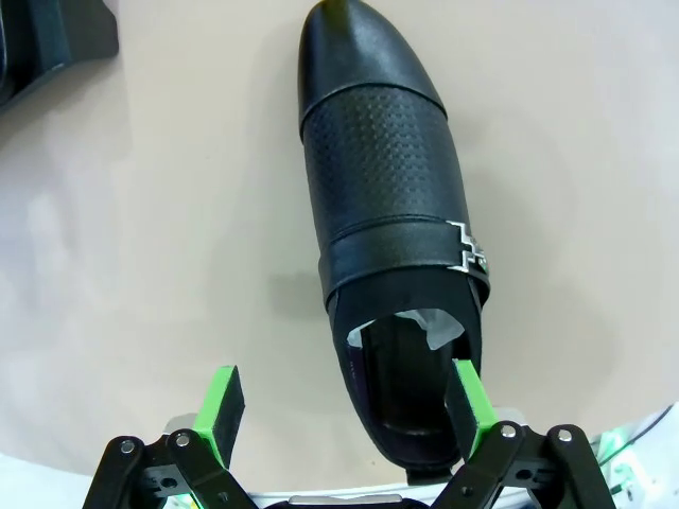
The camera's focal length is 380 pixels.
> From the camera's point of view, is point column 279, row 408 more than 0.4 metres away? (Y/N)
N
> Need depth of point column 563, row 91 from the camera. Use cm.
20.8 centimetres
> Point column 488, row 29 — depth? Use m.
0.204 metres
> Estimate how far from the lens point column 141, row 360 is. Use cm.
28.5 centimetres
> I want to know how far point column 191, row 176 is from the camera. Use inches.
9.6 inches
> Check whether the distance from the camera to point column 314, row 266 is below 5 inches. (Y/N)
N
